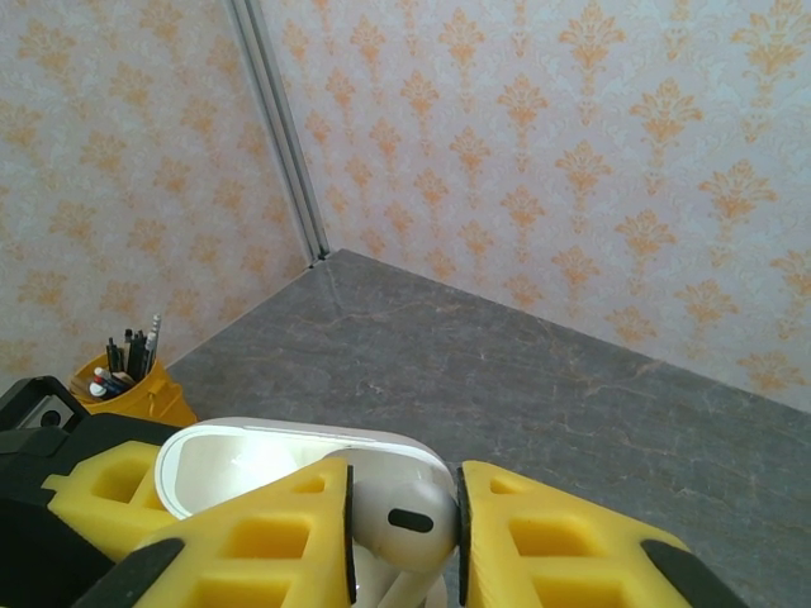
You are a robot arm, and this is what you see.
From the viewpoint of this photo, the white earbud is 3in away.
